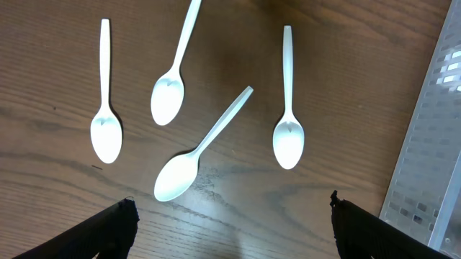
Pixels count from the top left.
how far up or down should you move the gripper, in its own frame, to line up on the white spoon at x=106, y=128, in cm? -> Down: 4.7 cm
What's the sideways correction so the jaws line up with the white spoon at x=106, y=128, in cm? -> Left: 14.8 cm
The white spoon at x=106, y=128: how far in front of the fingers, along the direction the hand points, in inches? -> 7.0 in
